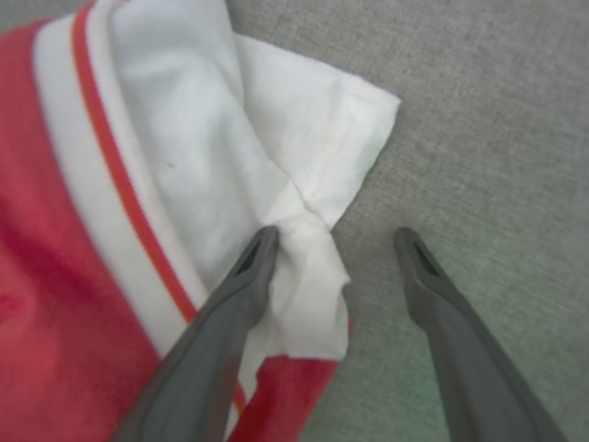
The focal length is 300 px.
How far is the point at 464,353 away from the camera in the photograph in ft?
0.201

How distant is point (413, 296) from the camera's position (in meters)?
0.081

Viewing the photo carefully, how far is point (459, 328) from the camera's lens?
0.216ft

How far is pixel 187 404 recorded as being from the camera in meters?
0.061

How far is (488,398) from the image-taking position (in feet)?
0.175

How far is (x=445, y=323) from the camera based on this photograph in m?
0.068

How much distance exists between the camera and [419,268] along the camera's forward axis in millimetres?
82

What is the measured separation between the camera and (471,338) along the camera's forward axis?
6.3 cm
